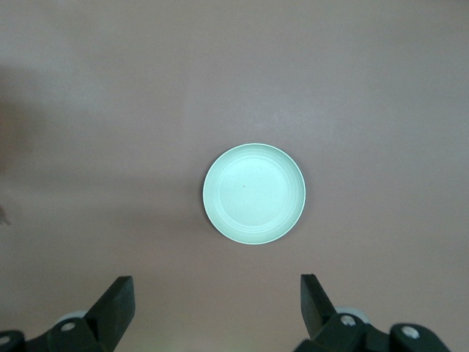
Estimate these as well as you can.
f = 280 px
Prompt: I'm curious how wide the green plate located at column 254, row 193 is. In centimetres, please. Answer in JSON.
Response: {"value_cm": 22.6}

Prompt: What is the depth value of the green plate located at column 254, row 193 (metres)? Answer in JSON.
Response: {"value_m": 0.637}

